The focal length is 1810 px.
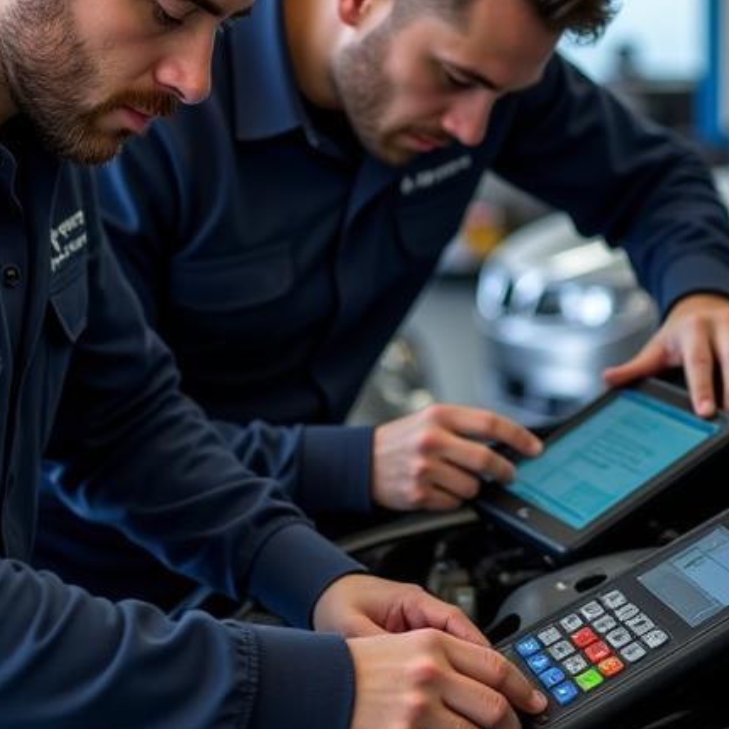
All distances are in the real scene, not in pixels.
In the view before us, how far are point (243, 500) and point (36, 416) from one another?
234 millimetres

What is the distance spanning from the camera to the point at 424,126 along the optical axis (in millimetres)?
1978

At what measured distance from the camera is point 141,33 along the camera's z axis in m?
1.27

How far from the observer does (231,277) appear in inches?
78.4

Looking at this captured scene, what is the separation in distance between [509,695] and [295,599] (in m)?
0.29

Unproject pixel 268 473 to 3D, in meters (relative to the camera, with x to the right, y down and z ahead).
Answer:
(-0.10, 0.11, 1.82)

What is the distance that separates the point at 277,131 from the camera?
1.99 meters

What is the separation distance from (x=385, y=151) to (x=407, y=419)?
0.34 m

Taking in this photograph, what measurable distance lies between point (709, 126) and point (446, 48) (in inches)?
469

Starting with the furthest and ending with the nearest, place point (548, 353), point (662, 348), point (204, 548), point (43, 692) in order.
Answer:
point (548, 353) → point (662, 348) → point (204, 548) → point (43, 692)

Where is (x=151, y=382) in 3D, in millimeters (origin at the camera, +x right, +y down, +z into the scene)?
(-196, 16, 1662)

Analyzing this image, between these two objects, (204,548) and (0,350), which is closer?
(0,350)

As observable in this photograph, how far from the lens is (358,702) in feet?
3.86

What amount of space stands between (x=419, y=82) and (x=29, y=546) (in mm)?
708

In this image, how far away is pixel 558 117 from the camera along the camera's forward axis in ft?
7.43

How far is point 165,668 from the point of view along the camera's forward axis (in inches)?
44.4

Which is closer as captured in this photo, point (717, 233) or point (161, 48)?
point (161, 48)

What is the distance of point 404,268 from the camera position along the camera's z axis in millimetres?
2170

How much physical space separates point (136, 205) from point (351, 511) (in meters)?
0.40

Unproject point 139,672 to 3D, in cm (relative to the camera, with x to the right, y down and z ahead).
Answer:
(-14, 19, 112)

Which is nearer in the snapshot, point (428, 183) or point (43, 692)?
point (43, 692)

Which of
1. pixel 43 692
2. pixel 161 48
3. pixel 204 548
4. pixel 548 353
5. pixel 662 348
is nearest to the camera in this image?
pixel 43 692

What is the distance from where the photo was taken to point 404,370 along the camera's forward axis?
174 inches
